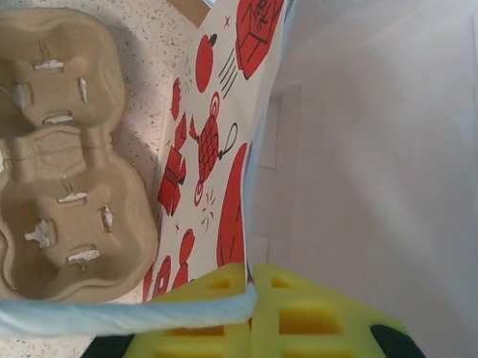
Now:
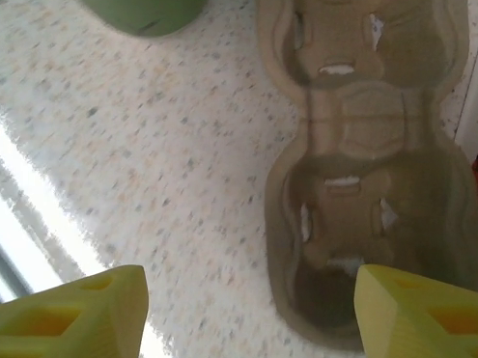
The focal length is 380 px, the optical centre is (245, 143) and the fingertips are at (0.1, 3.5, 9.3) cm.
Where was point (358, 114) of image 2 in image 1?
[46, 149]
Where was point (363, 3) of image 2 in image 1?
[73, 71]
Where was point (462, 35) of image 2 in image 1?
[118, 88]
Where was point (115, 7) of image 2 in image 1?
out of view
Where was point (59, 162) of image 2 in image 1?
out of view
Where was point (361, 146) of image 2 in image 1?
[53, 170]
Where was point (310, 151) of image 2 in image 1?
[17, 180]
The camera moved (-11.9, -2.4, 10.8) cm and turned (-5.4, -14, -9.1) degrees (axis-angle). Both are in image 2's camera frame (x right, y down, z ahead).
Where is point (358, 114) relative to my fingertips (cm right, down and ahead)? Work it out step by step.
In image 1: (46, 149)
Lens distortion: small
Corrected for the turn = (46, 149) rotated by (5.4, 14, 9.1) degrees = (156, 92)
Disparity in x = 156 - 358 = -202 px
Pixels from centre = 156 - 245 = -89 px
Depth = (focal length · move right - pixels from centre · move ahead) / disparity = (380 · (-11.9) - (-89) · 10.8) / (-202) = (-4522 - (-961.2)) / (-202) = -3560.8 / (-202) = 17.6 cm
Right of the camera = (x - centre x) · depth / focal length = (358 - 245) · 17.6 / 380 = 5.2 cm
Down from the camera = (y - centre y) · depth / focal length = (114 - 143) · 17.6 / 380 = -1.3 cm
Offset = (right, down, depth) - fingertips = (5.2, -1.3, 17.6) - (0.1, 3.5, 9.3) = (5.1, -4.8, 8.3) cm
If I closed now, would that point be between the fingertips? no
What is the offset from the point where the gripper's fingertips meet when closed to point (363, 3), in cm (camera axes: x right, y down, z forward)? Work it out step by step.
In image 1: (73, 71)
Lens distortion: small
Corrected for the turn = (73, 71) rotated by (5.4, 14, 9.1) degrees = (188, 22)
Disparity in x = 188 - 363 = -175 px
Pixels from centre = 188 - 245 = -57 px
Depth = (focal length · move right - pixels from centre · move ahead) / disparity = (380 · (-11.9) - (-57) · 10.8) / (-175) = (-4522 - (-615.6)) / (-175) = -3906.4 / (-175) = 22.3 cm
Right of the camera = (x - centre x) · depth / focal length = (363 - 245) · 22.3 / 380 = 6.9 cm
Down from the camera = (y - centre y) · depth / focal length = (3 - 143) · 22.3 / 380 = -8.2 cm
Offset = (right, down, depth) - fingertips = (6.9, -8.2, 22.3) - (0.1, 3.5, 9.3) = (6.8, -11.7, 13.0) cm
If I closed now, would that point be between the fingertips? no
